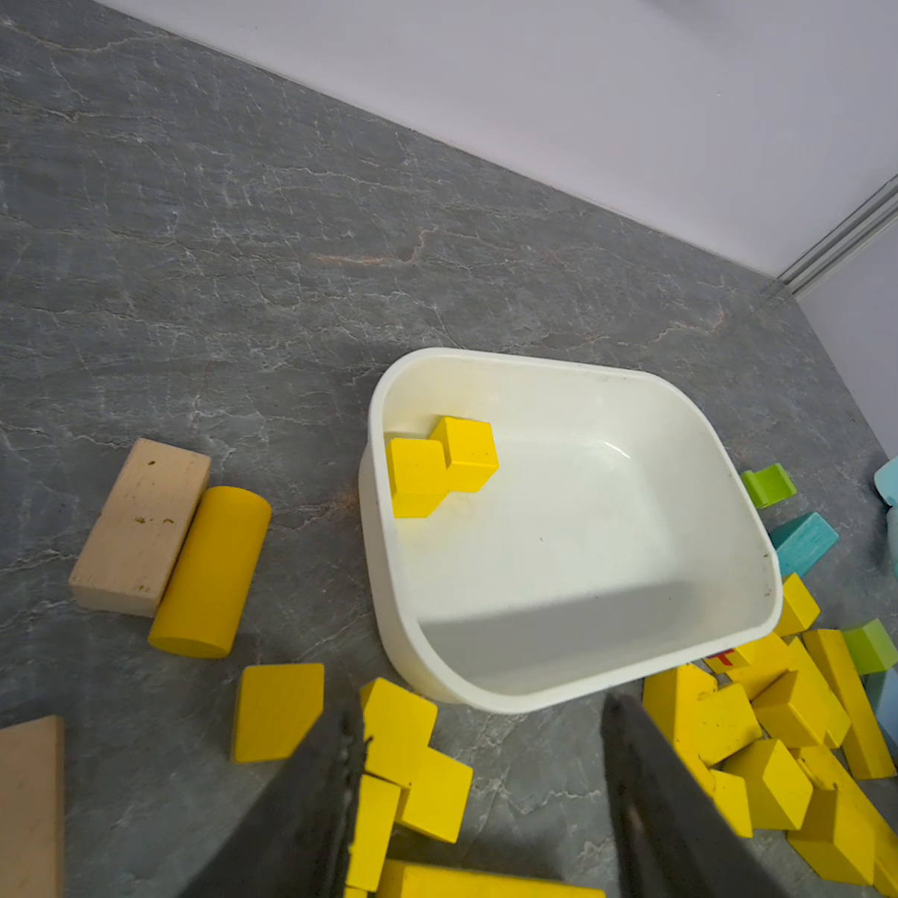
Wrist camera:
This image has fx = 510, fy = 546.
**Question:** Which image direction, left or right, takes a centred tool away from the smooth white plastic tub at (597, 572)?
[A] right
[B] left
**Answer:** [B] left

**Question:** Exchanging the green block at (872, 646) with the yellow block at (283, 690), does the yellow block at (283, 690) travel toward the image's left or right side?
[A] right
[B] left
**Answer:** [A] right

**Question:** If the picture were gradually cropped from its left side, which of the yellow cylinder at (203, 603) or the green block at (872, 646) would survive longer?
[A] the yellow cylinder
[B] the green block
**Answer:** [B] the green block

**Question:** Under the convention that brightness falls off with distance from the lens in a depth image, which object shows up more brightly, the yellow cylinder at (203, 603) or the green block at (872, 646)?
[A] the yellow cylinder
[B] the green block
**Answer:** [A] the yellow cylinder

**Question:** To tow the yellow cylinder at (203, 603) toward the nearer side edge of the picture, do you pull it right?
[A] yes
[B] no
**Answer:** [B] no

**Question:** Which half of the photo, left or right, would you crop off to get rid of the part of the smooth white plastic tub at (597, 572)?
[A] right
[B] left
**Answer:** [A] right

